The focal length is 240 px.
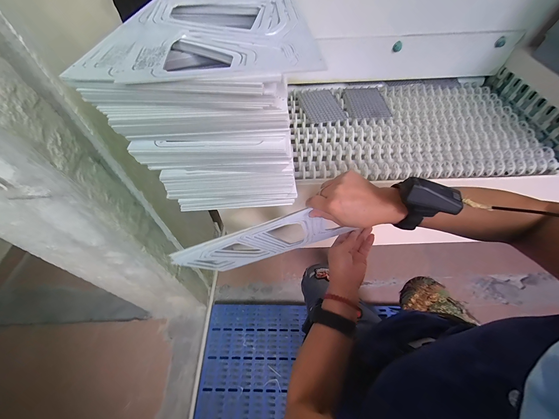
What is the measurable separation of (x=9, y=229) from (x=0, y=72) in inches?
16.05

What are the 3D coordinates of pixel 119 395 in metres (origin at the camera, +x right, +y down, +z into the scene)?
(-0.721, 0.841, 1.082)

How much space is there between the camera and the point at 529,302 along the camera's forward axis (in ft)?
4.243

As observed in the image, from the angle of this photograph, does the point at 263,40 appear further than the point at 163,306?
No

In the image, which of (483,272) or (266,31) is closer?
(266,31)

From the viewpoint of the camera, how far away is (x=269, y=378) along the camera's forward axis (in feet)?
3.504

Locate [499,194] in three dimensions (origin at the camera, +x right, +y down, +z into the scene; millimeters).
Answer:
(317, -21, 346)

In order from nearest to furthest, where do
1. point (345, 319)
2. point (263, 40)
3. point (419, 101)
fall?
point (263, 40), point (345, 319), point (419, 101)

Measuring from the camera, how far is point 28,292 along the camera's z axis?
1.384 metres

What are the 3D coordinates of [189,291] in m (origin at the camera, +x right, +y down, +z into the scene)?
(-0.392, 0.357, 1.041)

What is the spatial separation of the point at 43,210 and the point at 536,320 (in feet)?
2.800

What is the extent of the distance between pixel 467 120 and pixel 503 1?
0.297 meters

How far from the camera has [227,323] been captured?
47.31 inches

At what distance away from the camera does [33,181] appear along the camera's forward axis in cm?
45.2

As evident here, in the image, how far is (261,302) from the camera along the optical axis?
1.302 metres

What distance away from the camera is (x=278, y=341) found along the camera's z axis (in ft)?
3.760

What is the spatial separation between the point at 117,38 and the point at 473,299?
1733mm

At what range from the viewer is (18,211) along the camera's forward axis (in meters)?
0.517

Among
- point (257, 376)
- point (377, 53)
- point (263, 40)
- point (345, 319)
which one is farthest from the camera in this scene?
point (257, 376)

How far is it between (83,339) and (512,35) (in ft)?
6.553

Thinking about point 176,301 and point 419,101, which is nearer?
point 419,101

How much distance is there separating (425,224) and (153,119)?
35.9 cm

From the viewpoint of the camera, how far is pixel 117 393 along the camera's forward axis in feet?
3.554
